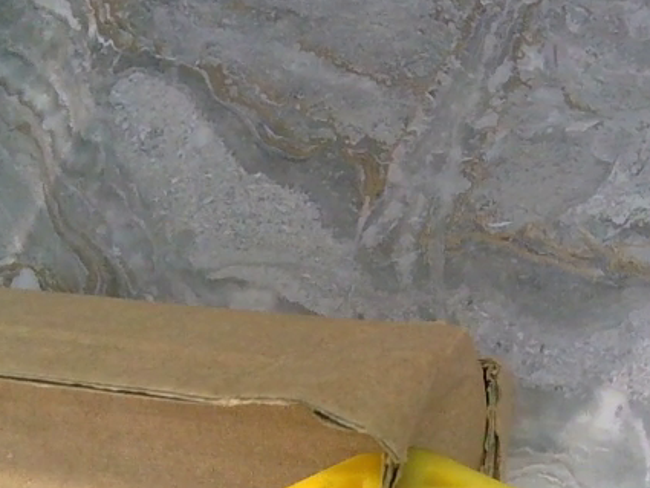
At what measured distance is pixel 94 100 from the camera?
34.7 cm

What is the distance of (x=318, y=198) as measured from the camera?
29.6 cm

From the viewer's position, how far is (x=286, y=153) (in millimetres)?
305

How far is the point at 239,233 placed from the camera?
306 millimetres

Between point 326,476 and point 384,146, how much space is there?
224 millimetres

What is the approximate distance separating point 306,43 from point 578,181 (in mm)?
154

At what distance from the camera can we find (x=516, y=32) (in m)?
0.279

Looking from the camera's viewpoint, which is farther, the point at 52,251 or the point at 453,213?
the point at 52,251

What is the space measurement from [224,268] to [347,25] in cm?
13.8

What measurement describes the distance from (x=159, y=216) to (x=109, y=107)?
7.2 cm

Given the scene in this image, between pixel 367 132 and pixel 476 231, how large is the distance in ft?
0.239

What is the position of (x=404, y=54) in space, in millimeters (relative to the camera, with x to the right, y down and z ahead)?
(40, -94, 294)

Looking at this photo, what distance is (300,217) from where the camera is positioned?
0.297m

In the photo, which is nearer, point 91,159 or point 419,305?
point 419,305

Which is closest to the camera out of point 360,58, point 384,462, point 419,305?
point 384,462

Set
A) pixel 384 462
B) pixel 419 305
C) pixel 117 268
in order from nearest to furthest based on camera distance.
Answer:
pixel 384 462
pixel 419 305
pixel 117 268

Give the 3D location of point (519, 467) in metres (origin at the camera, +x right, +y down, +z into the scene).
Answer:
(0.083, 0.096, 0.247)

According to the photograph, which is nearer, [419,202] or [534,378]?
[534,378]

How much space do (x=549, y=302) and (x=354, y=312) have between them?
0.089 meters

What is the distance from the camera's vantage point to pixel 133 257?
1.057 ft

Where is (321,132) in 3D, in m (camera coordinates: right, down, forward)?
(-0.001, -0.056, 0.301)

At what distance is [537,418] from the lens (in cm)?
24.8

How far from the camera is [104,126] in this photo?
34.2cm
